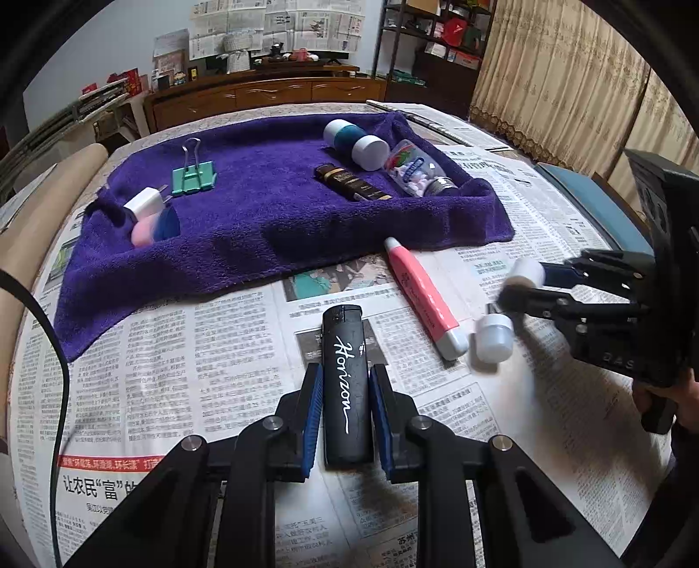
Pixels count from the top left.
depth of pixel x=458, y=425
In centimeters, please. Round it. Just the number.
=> 12
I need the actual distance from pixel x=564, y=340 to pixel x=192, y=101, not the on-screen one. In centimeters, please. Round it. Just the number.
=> 218
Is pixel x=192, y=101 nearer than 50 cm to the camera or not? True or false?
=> false
